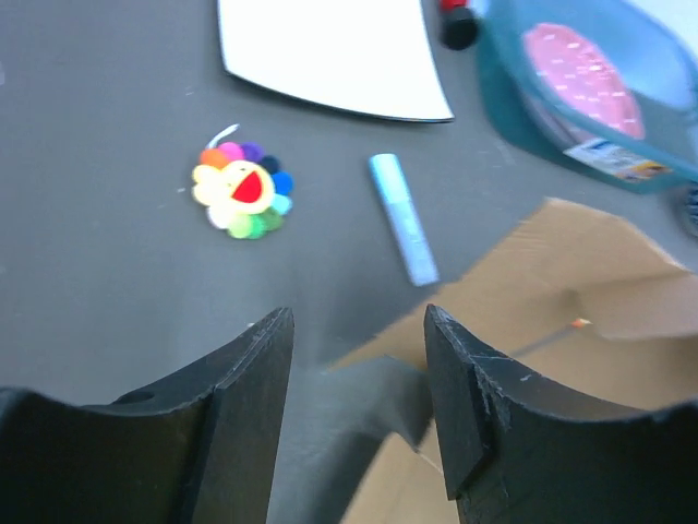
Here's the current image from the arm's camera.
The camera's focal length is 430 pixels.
For someone being photographed and looking back at this camera, is the rainbow-petalled flower toy on their right or left? Format: JSON
Answer:
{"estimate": "right"}
Looking at a transparency of this image from the side where it reads correctly, is the rainbow-petalled flower toy to the left or right? Format: JSON
Answer:
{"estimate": "left"}
To look directly at the box at (575, 261), should a person sharing the camera's viewpoint turn right or left? Format: JSON
Answer:
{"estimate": "right"}
Would the box at (575, 261) be right of centre in a horizontally flipped copy of this image? Format: JSON
Answer:
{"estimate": "no"}
